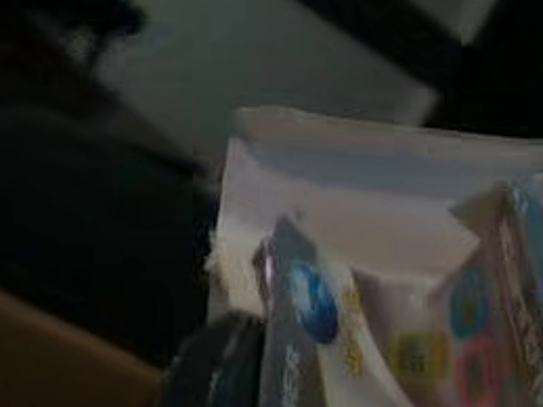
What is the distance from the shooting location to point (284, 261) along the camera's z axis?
12.2 cm

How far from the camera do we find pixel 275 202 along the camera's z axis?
0.145 m

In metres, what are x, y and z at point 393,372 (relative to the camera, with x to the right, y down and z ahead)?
(0.017, 0.023, 0.117)

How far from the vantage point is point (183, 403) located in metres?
0.081

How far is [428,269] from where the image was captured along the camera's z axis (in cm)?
13.6

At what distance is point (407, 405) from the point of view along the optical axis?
112 mm

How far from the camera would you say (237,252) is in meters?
0.137

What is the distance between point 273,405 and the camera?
0.334 ft

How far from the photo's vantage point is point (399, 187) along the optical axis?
0.479ft

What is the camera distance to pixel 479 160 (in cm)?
14.8
